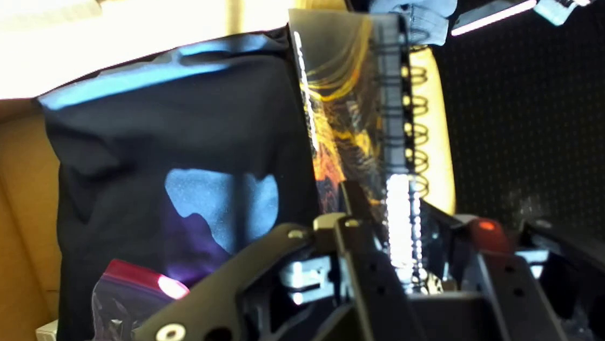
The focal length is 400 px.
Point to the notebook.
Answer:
(350,109)

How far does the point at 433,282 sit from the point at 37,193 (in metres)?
0.380

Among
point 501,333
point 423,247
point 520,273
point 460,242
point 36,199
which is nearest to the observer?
point 501,333

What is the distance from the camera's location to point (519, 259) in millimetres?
98

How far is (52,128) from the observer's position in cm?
35.5

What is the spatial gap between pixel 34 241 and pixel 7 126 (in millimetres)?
108

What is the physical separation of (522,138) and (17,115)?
88.3 cm

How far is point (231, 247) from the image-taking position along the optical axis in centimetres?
36.1

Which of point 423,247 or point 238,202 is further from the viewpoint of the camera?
point 238,202

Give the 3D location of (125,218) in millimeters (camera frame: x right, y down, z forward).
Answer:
(-159, 43, 358)

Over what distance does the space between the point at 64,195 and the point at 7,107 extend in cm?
8.7

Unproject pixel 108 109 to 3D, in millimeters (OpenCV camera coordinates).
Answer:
(-168, -53, 346)

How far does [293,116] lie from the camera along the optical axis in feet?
1.179

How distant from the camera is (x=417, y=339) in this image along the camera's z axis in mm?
72

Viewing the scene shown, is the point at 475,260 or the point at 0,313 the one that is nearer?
the point at 475,260

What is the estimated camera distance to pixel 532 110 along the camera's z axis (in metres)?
0.845

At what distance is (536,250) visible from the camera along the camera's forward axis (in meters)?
0.112

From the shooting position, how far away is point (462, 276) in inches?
3.78
